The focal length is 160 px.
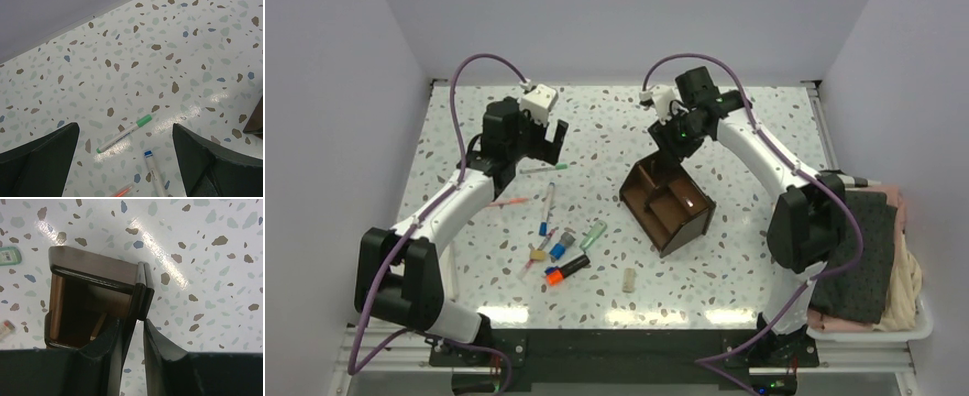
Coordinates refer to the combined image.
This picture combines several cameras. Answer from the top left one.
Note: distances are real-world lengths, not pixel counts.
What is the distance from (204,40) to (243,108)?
0.162 m

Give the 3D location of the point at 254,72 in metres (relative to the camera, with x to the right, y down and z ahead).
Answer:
(0.241, -0.051, 0.311)

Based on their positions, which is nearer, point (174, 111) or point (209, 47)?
point (174, 111)

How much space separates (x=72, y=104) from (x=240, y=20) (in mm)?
405

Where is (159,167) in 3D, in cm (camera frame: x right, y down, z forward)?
(5.1, 12.6, 28.9)

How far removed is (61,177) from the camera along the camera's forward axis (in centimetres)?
11.2

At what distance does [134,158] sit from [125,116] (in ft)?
0.270

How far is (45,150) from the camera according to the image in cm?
9.1

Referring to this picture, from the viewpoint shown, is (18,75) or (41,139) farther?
(18,75)

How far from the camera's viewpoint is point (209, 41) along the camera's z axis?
342mm

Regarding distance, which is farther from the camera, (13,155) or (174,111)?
(174,111)

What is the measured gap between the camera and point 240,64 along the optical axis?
31.9cm

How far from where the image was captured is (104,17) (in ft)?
1.317

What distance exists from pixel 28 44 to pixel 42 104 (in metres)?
0.182

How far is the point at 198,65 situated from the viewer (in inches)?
13.06

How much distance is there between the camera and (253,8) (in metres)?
0.349

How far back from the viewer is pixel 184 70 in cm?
33.3
